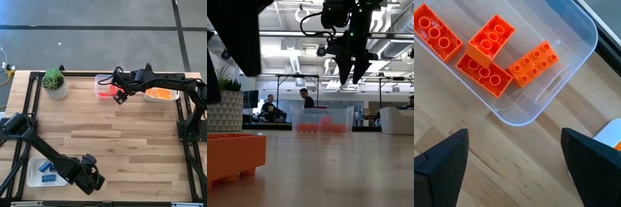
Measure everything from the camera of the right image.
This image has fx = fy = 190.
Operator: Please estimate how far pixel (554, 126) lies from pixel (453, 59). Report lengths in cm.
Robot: 17.1 centimeters
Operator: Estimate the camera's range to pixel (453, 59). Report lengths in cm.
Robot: 23.5 centimeters
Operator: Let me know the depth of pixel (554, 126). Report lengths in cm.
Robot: 28.0 centimeters
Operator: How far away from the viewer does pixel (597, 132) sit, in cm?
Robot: 29.7 centimeters
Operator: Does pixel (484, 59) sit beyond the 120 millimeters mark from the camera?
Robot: yes
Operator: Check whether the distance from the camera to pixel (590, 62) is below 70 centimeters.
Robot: yes
